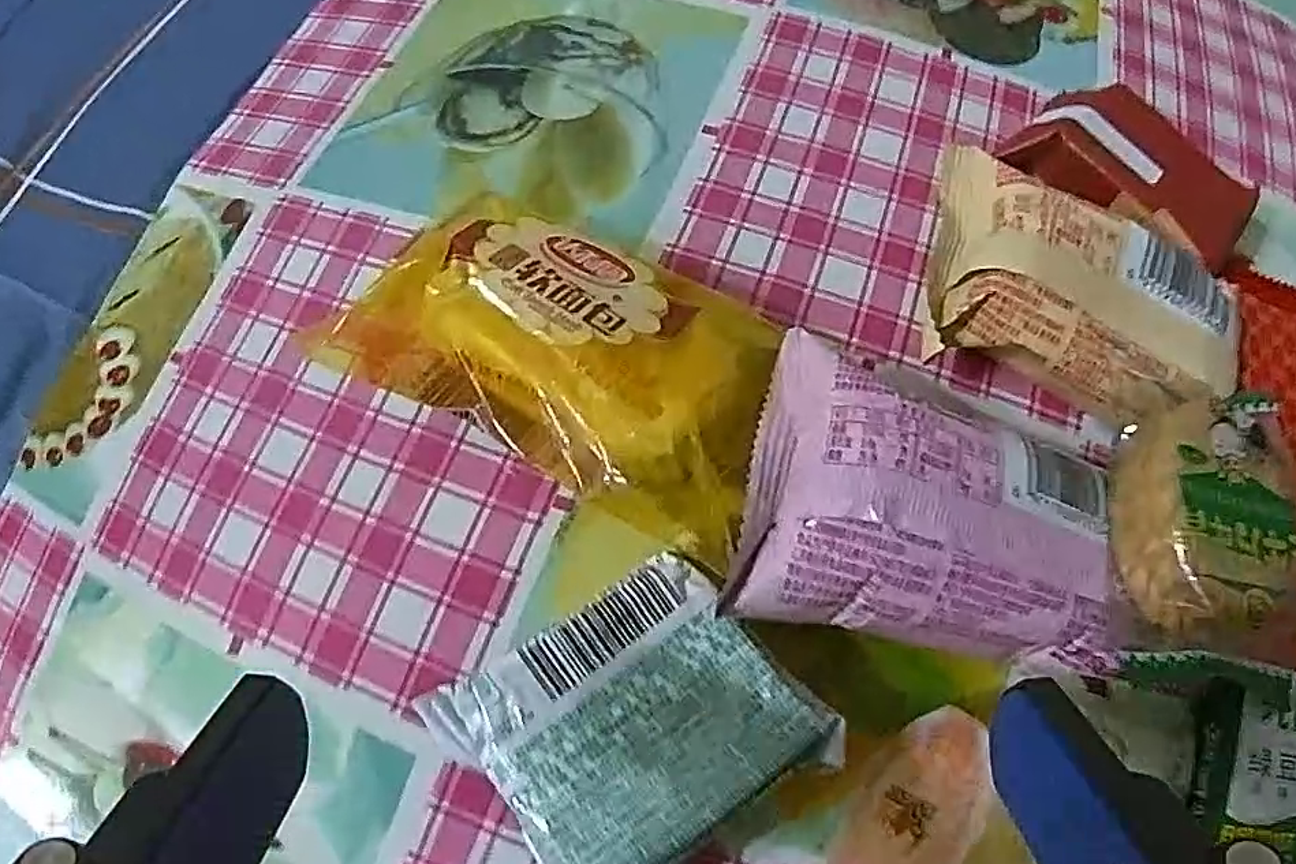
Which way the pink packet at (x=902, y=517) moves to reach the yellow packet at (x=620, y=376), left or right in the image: left.
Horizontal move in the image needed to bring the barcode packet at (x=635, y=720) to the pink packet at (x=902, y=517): right.
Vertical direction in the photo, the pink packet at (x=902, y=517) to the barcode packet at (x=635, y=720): down.
